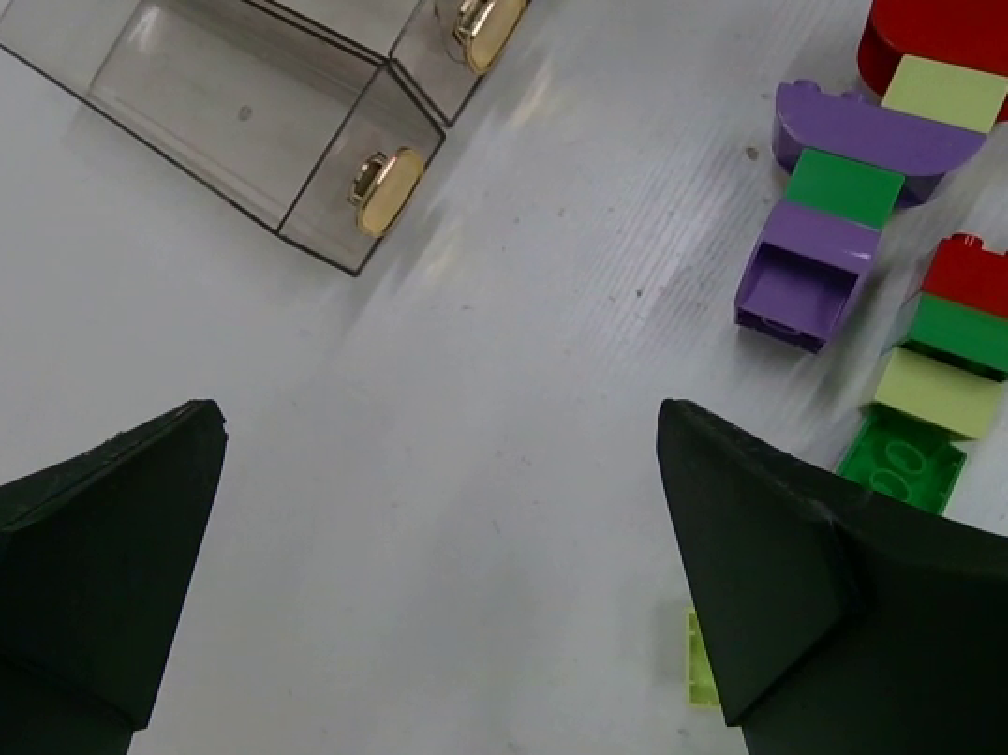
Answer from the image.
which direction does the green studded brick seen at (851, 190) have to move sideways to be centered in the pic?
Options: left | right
left
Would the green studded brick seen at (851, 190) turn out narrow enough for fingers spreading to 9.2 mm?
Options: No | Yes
No
